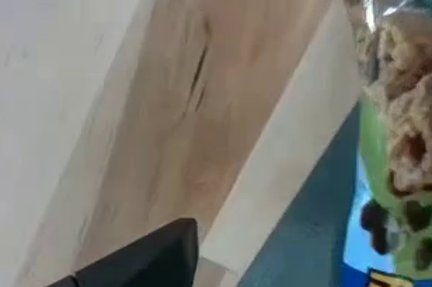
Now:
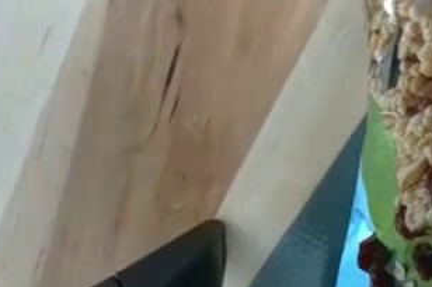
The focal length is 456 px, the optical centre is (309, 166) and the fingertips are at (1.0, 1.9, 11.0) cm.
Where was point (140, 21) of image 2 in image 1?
[175, 30]
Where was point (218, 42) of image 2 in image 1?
[236, 48]
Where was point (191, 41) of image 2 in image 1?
[215, 45]
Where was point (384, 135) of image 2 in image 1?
[374, 120]
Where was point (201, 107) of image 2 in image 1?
[221, 99]
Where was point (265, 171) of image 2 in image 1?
[274, 152]
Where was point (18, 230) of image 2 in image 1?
[67, 202]
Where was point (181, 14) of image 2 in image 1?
[208, 24]
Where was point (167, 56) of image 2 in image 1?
[196, 57]
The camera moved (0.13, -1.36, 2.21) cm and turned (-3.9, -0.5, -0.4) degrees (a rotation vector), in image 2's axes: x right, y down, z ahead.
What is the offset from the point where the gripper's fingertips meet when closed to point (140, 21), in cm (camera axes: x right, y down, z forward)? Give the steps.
In image 1: (175, 30)
Lens distortion: small
Without the rotation = (175, 30) rotated by (3.9, 0.5, 0.4) degrees = (177, -5)
Shift in x = 177 - 140 = 37 px
Pixels from centre = 177 - 309 = -132 px
Depth = (focal length * move right - pixels from centre * move ahead) / shift = (456 * 0.13 - (-132) * 2.21) / 37 = (59.28 - (-291.72)) / 37 = 351 / 37 = 9.5 cm
Right of the camera = (x - centre x) * depth / focal length = (140 - 309) * 9.5 / 456 = -3.5 cm
Down from the camera = (y - centre y) * depth / focal length = (21 - 166) * 9.5 / 456 = -3.0 cm
From the fingertips = (right, down, depth) - fingertips = (-3.5, -3.0, 9.5) - (1.0, 1.9, 11.0) = (-4.5, -4.9, -1.5) cm
Would closing now pinch that exact spot? no
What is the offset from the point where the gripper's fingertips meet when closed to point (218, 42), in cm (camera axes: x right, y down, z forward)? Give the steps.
In image 1: (236, 48)
Lens distortion: small
Without the rotation = (236, 48) rotated by (3.9, 0.5, 0.4) degrees = (240, 14)
Shift in y = 14 - 42 = -28 px
Pixels from centre = 14 - 166 = -152 px
Depth = (focal length * move down - pixels from centre * move ahead) / shift = (456 * (-1.36) - (-152) * 2.21) / (-28) = (-620.16 - (-335.92)) / (-28) = -284.24 / (-28) = 10.2 cm
Right of the camera = (x - centre x) * depth / focal length = (218 - 309) * 10.2 / 456 = -2.0 cm
Down from the camera = (y - centre y) * depth / focal length = (42 - 166) * 10.2 / 456 = -2.8 cm
From the fingertips = (right, down, depth) - fingertips = (-2.0, -2.8, 10.2) - (1.0, 1.9, 11.0) = (-3.0, -4.7, -0.8) cm
Would closing now pinch that exact spot? no
